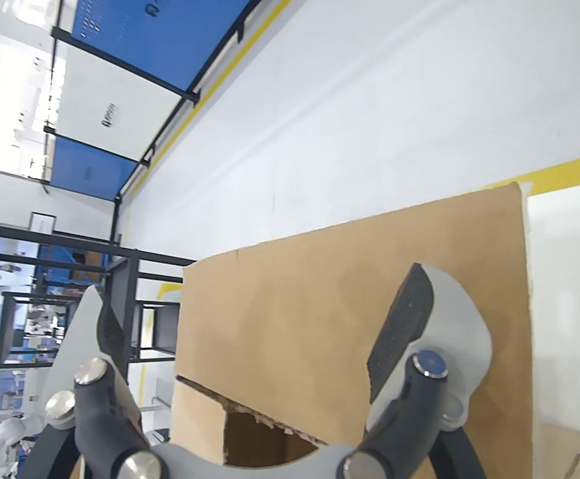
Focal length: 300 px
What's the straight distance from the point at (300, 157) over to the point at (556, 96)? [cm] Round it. Around 99 cm.
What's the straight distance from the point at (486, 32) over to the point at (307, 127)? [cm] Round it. Around 79 cm.
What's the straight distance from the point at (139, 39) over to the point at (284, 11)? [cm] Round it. Around 116 cm.
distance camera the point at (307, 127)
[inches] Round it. Around 61 in.
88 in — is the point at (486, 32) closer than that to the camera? Yes.
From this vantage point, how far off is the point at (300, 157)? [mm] Around 1543 mm.
